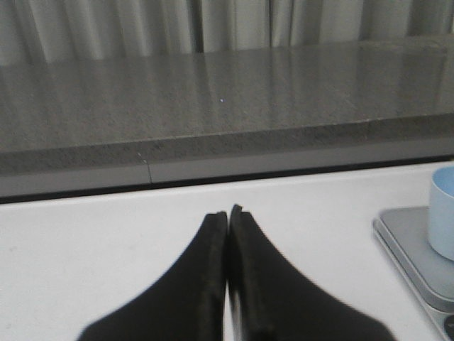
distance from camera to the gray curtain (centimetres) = 106
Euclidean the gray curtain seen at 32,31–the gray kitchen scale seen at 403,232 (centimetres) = 113
